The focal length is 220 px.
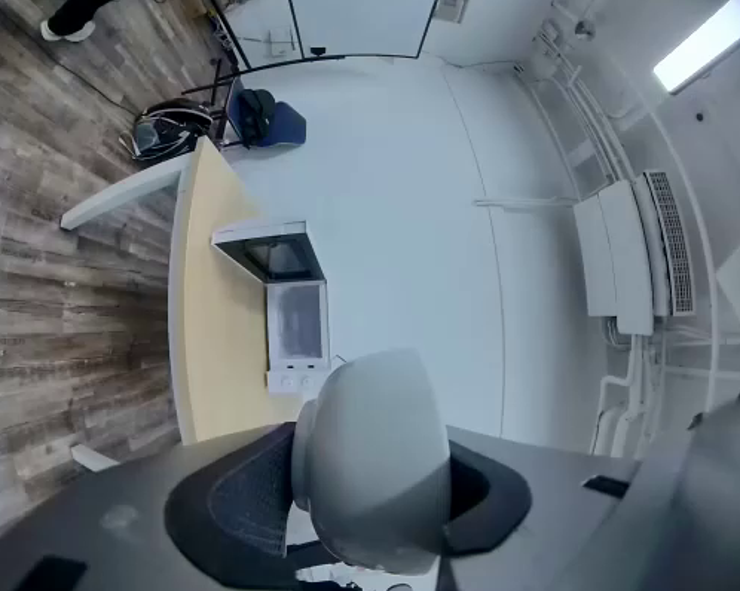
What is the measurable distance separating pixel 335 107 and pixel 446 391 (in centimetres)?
221.4

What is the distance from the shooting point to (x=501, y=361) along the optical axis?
1374 millimetres

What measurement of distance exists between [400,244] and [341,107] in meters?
1.231

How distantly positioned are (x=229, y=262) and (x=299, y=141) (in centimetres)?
133.7

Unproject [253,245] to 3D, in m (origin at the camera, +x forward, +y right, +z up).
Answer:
(0.479, -0.270, 0.121)

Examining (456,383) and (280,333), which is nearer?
(280,333)

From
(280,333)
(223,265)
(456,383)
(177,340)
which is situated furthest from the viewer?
(456,383)

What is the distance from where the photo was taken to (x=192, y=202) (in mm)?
373

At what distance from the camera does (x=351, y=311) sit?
4.335 ft

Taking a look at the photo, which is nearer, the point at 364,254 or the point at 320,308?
the point at 320,308

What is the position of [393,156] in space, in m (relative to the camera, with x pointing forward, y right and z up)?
(1.465, 0.177, 0.978)

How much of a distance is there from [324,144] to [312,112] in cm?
37.8

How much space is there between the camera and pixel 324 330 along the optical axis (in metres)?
0.761

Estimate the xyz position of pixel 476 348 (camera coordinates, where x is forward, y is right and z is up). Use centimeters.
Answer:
(136.7, 68.7, -32.9)

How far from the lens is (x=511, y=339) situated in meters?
1.397

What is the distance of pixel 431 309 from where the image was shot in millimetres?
1365

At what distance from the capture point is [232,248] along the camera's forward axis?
476 millimetres

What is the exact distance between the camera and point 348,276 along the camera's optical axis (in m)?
1.342

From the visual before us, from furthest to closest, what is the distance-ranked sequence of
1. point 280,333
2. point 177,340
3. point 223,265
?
point 280,333 → point 223,265 → point 177,340

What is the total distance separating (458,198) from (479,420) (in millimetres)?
1512

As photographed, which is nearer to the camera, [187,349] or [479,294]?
[187,349]

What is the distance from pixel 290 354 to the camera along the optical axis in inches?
29.64

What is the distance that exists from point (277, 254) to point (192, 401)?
15.72 inches
